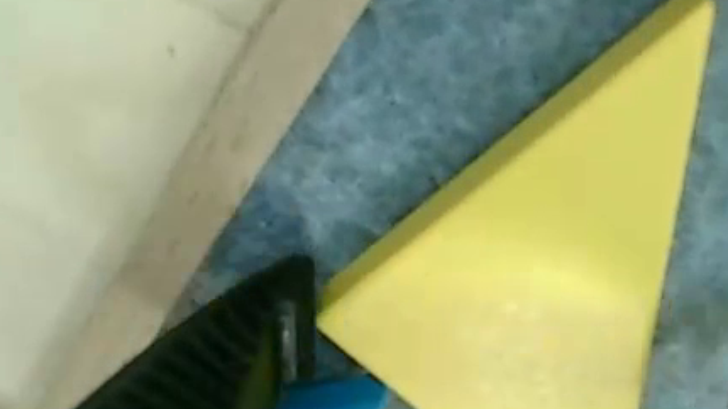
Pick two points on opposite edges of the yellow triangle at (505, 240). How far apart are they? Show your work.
Real span ≈ 3.7 cm
Endpoints: (402, 220), (666, 271)
Span in pixels = √((666 − 402)² + (271 − 220)²) = 269 px
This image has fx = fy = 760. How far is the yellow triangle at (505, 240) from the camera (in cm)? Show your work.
Distance = focal length × real span ÷ span in pixels = 760 × 3.7 ÷ 269 = 10.5 cm
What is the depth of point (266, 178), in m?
0.111
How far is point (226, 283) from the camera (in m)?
0.119
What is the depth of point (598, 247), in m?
0.105
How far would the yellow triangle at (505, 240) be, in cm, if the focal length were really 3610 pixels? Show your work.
Distance = focal length × real span ÷ span in pixels = 3610 × 3.7 ÷ 269 = 49.7 cm
